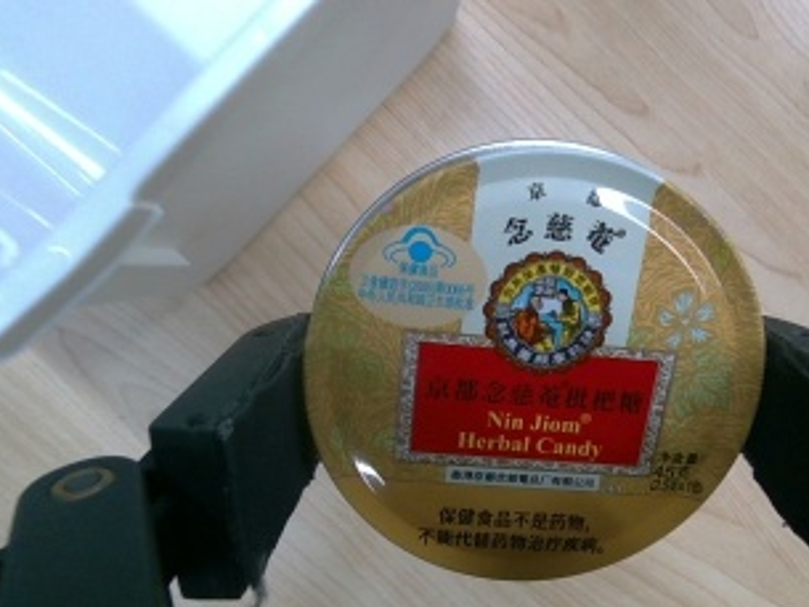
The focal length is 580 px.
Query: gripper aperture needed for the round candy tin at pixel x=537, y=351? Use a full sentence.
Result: The round candy tin at pixel x=537, y=351 is roughly 5.9 cm across.
